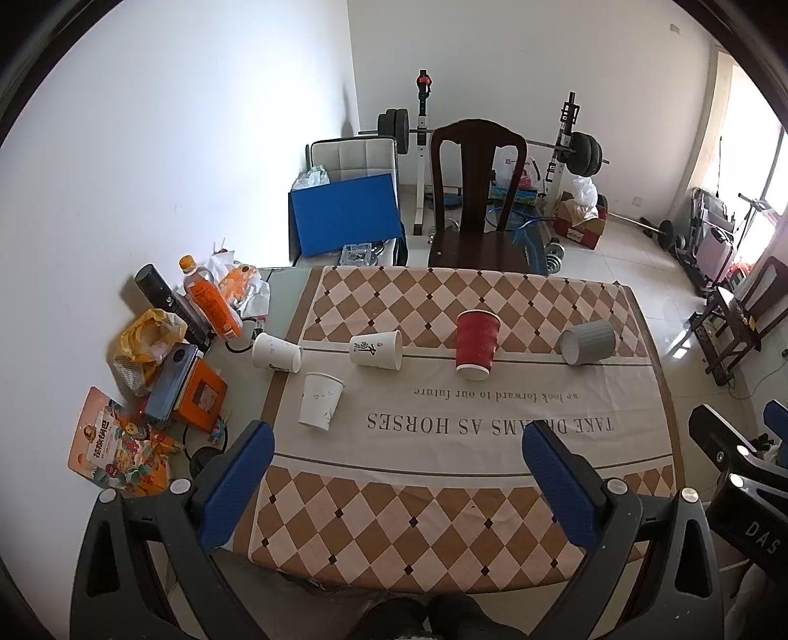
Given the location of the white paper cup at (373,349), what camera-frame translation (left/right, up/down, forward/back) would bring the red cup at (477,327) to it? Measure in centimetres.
Left: 19 centimetres, then down: 4 centimetres, then forward: 1 centimetre
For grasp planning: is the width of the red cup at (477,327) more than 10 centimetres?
No
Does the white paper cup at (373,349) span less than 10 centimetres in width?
Yes
